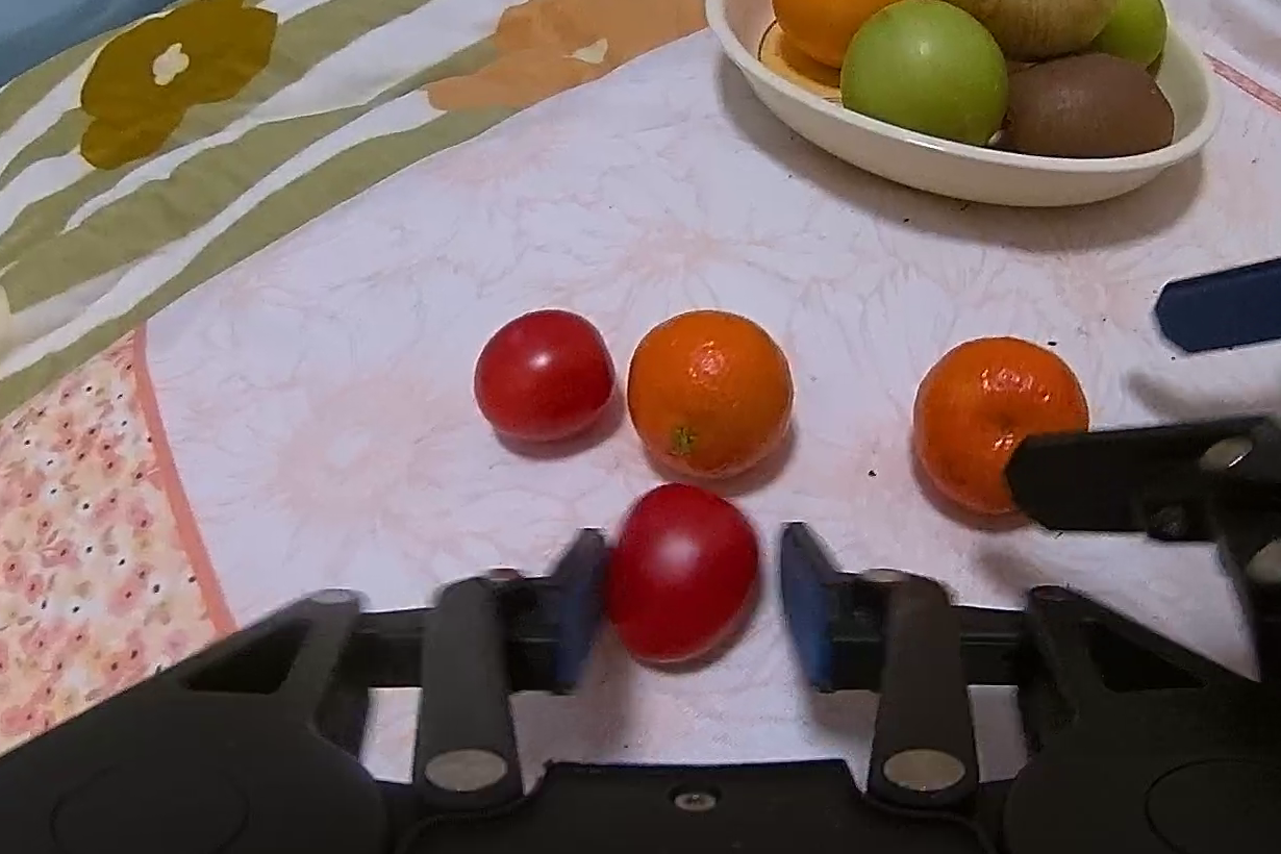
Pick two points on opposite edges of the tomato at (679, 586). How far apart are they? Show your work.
Physical size ≈ 3.4 cm
Opposite edges: (665, 664), (698, 489)
Apparent size = √((698 - 665)² + (664 - 489)²) = 178 px
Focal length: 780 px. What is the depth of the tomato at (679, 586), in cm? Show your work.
Depth = focal length · physical size / apparent size = 780 · 3.4 / 178 = 14.9 cm
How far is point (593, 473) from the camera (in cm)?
18.2
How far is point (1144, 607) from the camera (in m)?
0.151
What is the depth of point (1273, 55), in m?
0.296
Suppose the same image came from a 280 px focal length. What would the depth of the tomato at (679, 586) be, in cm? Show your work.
Depth = focal length · physical size / apparent size = 280 · 3.4 / 178 = 5.3 cm
